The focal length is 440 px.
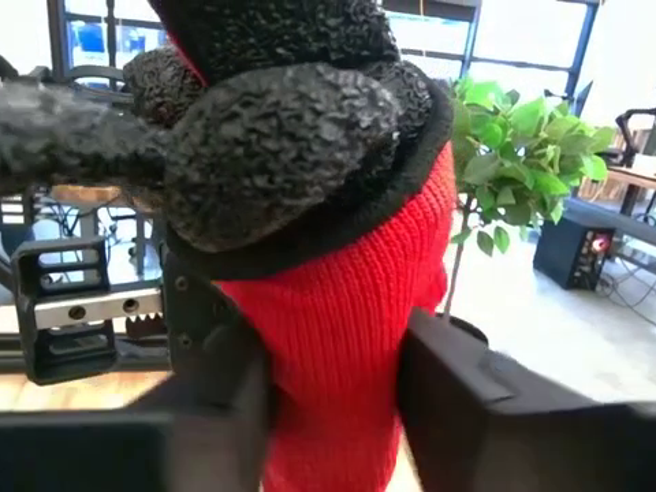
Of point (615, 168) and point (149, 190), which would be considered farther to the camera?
point (615, 168)

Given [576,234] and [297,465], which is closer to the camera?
[297,465]

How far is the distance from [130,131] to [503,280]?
11.502 ft

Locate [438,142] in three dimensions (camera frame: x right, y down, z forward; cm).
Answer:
(1.9, -1.8, 7.7)

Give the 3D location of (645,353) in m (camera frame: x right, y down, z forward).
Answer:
(1.740, 0.589, 2.568)

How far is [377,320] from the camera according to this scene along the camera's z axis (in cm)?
8.1

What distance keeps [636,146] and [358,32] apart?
158.91 inches

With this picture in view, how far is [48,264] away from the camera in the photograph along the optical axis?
0.572 feet

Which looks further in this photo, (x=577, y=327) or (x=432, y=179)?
(x=577, y=327)

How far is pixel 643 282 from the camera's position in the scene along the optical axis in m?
3.27

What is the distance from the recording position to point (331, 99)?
0.224 ft

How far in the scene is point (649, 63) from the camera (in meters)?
4.00

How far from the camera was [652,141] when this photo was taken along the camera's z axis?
3.28m

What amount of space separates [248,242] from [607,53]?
209.25 inches

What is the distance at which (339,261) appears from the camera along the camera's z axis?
0.244ft

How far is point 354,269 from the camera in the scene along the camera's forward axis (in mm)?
76

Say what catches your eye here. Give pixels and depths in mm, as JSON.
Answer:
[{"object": "red knit", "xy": [347, 328], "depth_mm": 80}]
